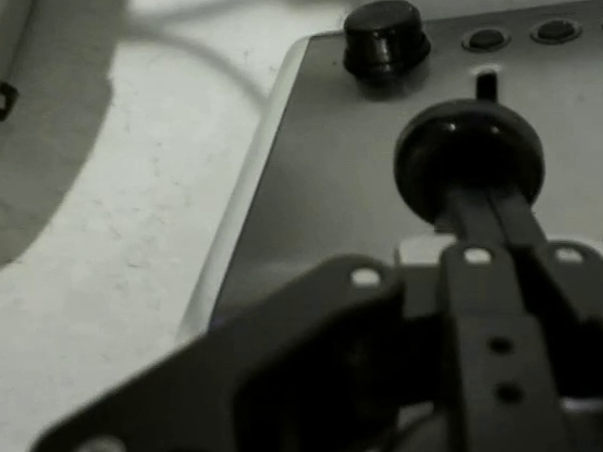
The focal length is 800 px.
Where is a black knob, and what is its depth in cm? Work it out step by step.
Position in the image: (386, 39)
Edge pixels: (345, 41), (428, 41)
Apparent span = 428 − 345 = 83 px
True span ≈ 2.7 cm
Distance = focal length × true span ÷ apparent span = 800 × 2.7 ÷ 83 = 26.0 cm
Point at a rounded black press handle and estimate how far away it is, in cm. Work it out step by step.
Position in the image: (468, 143)
Edge pixels: (395, 172), (540, 141)
Apparent span = √((540 − 395)² + (172 − 141)²) = 148 px
True span ≈ 3.0 cm
Distance = focal length × true span ÷ apparent span = 800 × 3.0 ÷ 148 = 16.2 cm
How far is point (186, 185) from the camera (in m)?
0.383
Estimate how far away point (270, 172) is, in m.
0.232
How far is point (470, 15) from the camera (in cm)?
27.9
